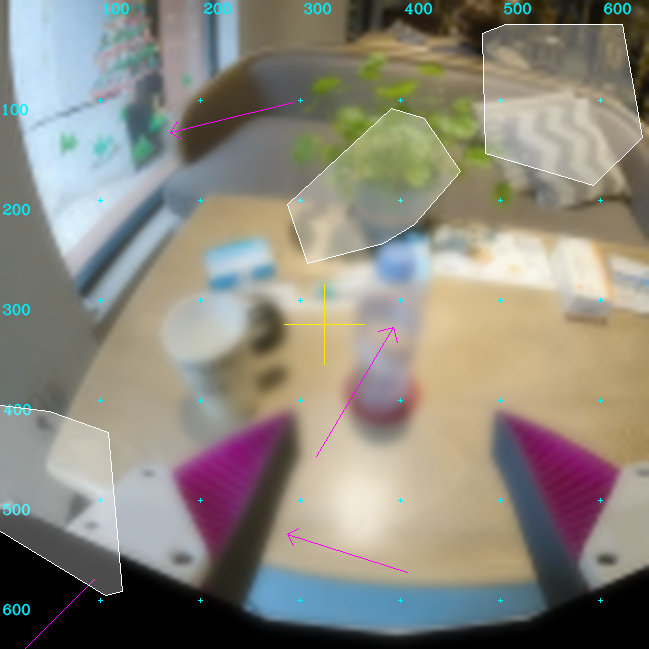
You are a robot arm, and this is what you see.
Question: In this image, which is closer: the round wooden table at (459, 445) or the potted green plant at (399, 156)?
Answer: round wooden table

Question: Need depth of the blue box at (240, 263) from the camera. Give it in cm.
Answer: 61.3

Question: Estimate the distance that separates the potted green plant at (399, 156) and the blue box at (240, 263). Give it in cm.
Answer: 28.9

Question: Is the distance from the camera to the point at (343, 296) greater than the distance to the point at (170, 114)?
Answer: No.

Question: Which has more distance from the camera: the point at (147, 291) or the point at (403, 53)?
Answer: point at (403, 53)

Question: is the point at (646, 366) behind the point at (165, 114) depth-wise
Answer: No.

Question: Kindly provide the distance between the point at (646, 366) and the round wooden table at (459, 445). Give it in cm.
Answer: 33.9

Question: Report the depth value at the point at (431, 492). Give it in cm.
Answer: 40.0

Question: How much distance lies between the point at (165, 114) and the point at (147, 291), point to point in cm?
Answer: 116.3

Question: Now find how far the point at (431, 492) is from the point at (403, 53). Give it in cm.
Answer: 159.2

